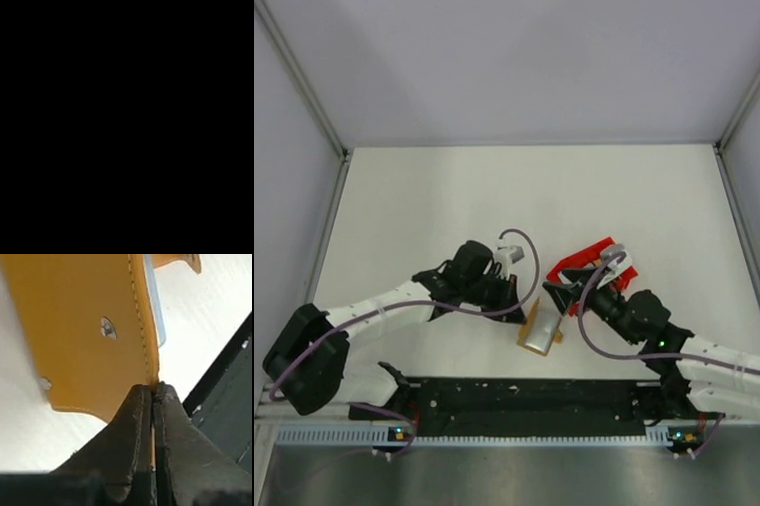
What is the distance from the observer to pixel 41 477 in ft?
0.118

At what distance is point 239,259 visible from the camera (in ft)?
0.910

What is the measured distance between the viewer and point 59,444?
235 millimetres

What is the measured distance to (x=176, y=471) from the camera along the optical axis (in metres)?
0.080

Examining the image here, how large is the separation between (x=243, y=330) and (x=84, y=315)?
6.44 inches

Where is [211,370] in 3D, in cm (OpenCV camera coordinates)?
(5.5, -0.6, 29.1)

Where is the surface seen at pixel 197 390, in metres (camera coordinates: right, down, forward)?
(0.045, 0.006, 0.288)

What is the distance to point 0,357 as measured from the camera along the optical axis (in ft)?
0.662

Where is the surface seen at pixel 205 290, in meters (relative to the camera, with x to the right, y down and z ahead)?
(0.047, -0.053, 0.267)

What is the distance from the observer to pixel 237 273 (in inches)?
11.02

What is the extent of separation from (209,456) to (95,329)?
88mm

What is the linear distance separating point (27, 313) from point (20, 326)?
1.1 centimetres

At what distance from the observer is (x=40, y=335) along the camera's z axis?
0.646 feet

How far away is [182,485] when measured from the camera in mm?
73

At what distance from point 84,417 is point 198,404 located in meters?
0.084

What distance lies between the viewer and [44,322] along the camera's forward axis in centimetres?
19.0

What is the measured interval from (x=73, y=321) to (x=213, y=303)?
12.7 centimetres
